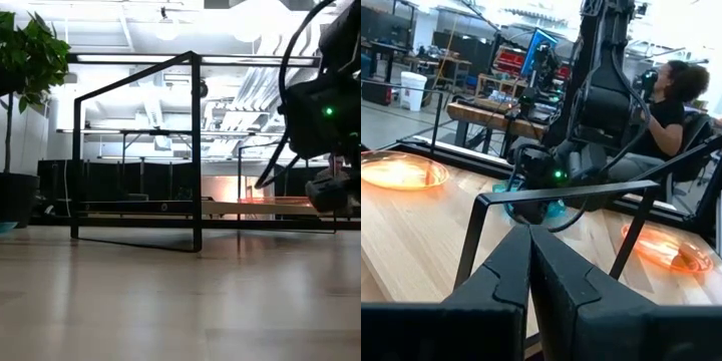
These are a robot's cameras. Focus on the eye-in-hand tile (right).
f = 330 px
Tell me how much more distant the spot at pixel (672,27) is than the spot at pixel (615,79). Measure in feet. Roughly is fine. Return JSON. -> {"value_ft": 13}
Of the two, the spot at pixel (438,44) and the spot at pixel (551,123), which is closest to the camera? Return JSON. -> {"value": "spot at pixel (551,123)"}
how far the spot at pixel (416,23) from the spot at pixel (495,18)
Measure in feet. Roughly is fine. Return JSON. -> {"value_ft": 4}
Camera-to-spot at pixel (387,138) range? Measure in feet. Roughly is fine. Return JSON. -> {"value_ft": 11}
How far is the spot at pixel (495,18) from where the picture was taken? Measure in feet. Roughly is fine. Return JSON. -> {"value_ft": 14}
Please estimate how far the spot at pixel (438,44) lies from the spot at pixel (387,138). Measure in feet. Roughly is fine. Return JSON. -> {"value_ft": 6}
